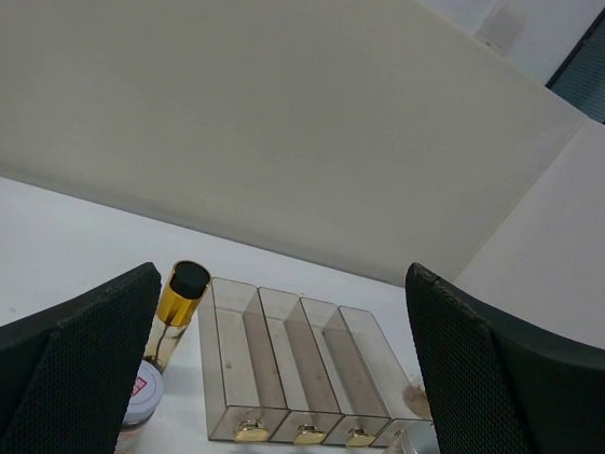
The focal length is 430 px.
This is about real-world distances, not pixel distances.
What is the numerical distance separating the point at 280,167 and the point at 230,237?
0.192 meters

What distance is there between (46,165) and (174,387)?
0.452 metres

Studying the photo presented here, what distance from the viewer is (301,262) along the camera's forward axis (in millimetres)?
932

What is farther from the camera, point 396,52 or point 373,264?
point 373,264

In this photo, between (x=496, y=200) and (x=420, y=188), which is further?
(x=496, y=200)

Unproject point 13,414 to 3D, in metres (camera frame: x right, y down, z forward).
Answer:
(-0.051, 0.033, 0.073)

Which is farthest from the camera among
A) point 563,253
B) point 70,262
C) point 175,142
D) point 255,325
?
point 563,253

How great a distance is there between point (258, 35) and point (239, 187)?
11.10 inches

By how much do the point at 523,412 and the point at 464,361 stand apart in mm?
25

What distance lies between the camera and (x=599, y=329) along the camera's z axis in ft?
2.749

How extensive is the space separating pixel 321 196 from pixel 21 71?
22.14 inches

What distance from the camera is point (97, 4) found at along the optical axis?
594mm

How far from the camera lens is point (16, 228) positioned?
60.5 cm

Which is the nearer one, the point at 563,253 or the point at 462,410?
the point at 462,410

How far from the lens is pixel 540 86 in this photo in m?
0.868

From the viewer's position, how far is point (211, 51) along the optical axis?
0.670 meters

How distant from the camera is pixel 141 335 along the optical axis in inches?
5.16

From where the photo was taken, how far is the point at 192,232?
820mm

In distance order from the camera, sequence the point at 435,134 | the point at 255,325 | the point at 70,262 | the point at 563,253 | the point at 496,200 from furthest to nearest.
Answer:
1. the point at 496,200
2. the point at 563,253
3. the point at 435,134
4. the point at 255,325
5. the point at 70,262

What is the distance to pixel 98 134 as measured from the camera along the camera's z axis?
0.702 m

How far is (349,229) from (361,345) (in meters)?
0.275

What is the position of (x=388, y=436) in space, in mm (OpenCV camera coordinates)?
(121, 294, 598)

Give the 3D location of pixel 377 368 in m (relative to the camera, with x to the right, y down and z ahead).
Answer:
(0.134, 0.252, 0.759)
